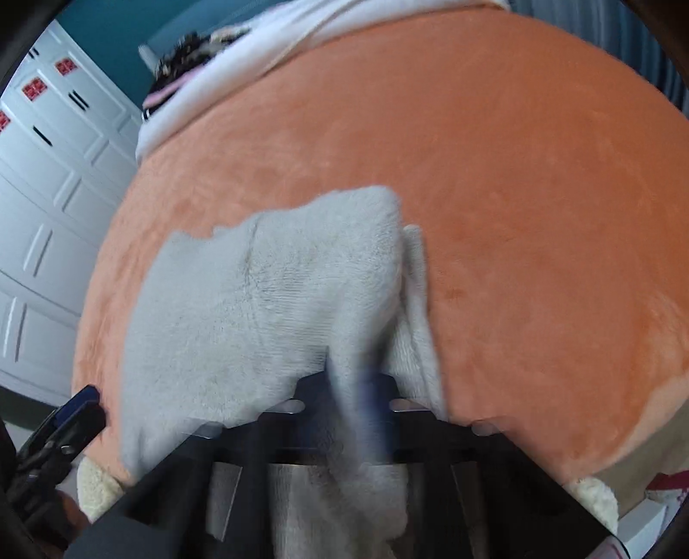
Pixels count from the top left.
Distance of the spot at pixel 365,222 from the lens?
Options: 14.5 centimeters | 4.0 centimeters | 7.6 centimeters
14.5 centimeters
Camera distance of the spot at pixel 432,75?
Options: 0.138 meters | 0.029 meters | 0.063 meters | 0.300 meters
0.300 meters
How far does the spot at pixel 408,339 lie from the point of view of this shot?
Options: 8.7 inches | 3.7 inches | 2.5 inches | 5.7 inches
5.7 inches
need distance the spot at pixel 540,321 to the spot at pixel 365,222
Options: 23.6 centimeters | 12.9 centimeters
12.9 centimeters
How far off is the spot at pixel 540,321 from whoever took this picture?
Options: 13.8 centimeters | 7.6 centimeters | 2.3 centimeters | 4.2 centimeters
13.8 centimeters
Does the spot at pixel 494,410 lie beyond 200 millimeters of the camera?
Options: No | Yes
No
